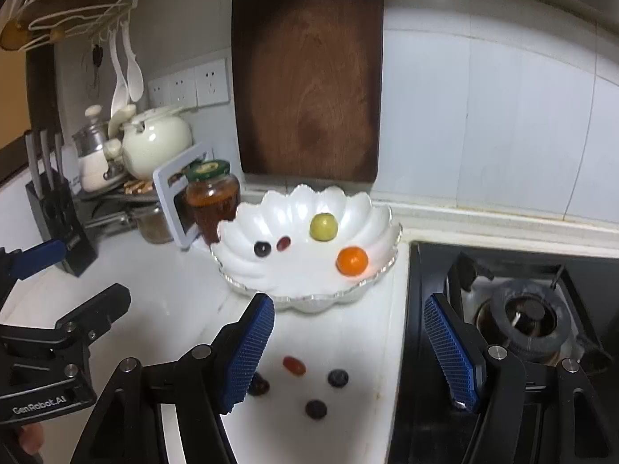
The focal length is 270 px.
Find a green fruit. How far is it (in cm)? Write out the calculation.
Pixel: (323, 227)
Opposite edges: (323, 241), (324, 212)
Apparent size = sqrt((324 - 323)^2 + (241 - 212)^2) = 29 px
Actual size: about 4.8 cm
Distance = focal length * actual size / apparent size = 270 * 4.8 / 29 = 44.7 cm
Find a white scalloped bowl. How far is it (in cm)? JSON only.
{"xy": [247, 237], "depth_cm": 44.6}
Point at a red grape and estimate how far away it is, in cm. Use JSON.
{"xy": [283, 244], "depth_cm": 44.8}
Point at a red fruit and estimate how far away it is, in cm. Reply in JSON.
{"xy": [294, 365], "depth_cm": 26.9}
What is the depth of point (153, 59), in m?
0.44
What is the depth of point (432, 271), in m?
0.41
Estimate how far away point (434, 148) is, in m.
0.45
